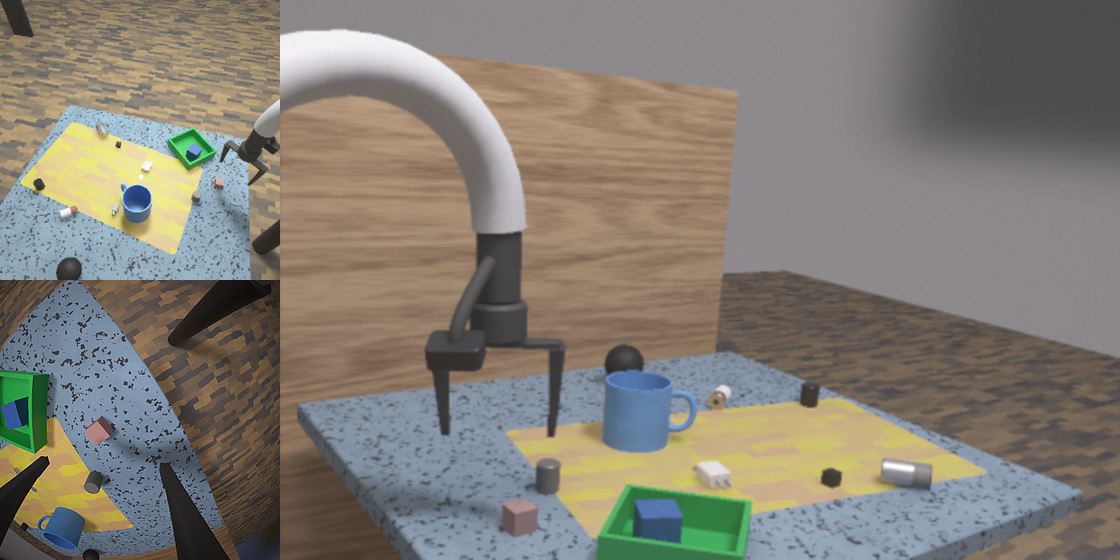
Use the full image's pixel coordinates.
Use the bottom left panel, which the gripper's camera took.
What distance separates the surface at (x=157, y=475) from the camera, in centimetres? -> Maybe 24.4 centimetres.
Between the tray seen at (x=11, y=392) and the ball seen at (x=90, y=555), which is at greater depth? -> I'd go with the ball.
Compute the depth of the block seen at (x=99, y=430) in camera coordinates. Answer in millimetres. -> Its depth is about 186 millimetres.
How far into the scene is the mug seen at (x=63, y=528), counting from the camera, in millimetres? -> 225 millimetres from the camera.
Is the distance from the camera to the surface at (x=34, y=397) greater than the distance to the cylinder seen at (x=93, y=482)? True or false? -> False
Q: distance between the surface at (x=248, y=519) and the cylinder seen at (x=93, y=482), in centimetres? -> Straight line: 285.2 centimetres.
